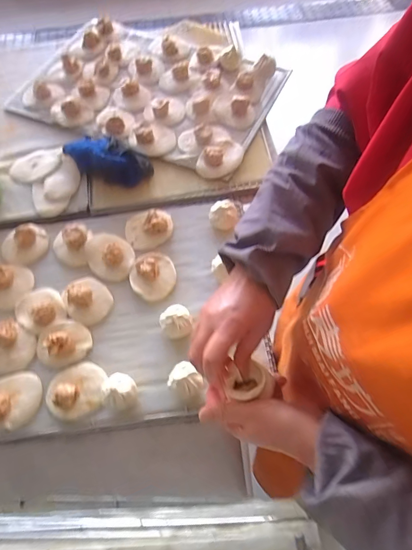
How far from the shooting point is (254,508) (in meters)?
0.501

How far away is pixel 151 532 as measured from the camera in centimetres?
46.8

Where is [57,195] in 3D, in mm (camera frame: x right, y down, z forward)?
(-306, -164, 759)

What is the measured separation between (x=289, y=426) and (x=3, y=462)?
0.536 metres

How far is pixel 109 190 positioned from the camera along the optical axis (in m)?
0.774

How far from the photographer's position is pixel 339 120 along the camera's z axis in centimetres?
40.4

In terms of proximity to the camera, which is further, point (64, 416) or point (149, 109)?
point (149, 109)

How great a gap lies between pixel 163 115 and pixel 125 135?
3.89 inches

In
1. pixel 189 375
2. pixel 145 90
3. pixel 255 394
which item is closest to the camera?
pixel 255 394

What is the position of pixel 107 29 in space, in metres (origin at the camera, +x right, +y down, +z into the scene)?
(-0.271, -0.672, 1.008)

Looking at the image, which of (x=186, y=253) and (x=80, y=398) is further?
(x=186, y=253)

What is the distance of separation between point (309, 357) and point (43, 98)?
0.895 meters

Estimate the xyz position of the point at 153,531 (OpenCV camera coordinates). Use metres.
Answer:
(-0.067, 0.328, 0.469)

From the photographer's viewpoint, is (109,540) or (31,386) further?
(31,386)

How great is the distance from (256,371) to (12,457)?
0.498 metres

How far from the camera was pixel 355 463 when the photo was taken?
12.13 inches

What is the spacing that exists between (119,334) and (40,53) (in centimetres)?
87.6

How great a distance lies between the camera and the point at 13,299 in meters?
0.673

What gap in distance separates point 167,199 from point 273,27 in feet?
7.071

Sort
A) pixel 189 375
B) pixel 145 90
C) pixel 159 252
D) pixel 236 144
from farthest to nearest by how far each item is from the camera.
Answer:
pixel 145 90 → pixel 236 144 → pixel 159 252 → pixel 189 375

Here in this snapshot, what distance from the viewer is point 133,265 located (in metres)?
0.695

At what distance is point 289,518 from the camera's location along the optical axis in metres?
0.479

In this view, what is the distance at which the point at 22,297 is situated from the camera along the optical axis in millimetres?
673
